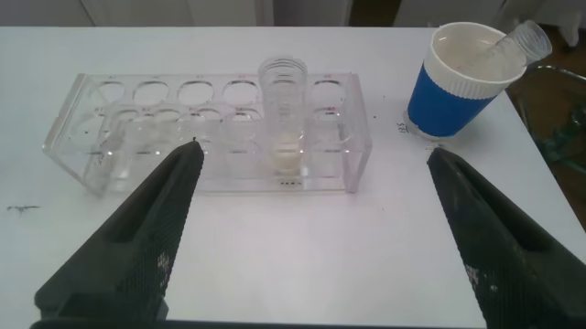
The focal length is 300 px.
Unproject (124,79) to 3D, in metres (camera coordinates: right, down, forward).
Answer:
(-0.139, -0.074, 0.246)

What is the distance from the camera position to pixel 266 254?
0.242 metres

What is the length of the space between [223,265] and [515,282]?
20.2cm

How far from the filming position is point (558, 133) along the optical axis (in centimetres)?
87.1

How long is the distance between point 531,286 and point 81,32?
0.488 metres

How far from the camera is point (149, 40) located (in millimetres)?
371

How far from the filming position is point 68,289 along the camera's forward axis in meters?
0.063

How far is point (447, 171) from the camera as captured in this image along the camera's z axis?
108 millimetres

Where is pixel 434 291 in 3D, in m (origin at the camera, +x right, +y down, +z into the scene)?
(0.113, 0.097, 0.231)

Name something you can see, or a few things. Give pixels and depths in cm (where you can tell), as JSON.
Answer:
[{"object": "clear rack", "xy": [348, 164]}, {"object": "white-bottomed tube", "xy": [281, 115], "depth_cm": 22.2}]

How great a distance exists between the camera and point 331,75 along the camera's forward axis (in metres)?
0.250

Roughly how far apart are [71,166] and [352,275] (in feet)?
0.782

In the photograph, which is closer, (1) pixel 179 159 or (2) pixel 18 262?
(1) pixel 179 159

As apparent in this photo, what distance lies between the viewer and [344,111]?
245 mm

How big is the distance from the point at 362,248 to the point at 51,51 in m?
0.417

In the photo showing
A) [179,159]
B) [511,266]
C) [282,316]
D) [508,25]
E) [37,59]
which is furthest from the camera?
[508,25]

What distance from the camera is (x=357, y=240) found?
0.250 m

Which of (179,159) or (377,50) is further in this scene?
(377,50)
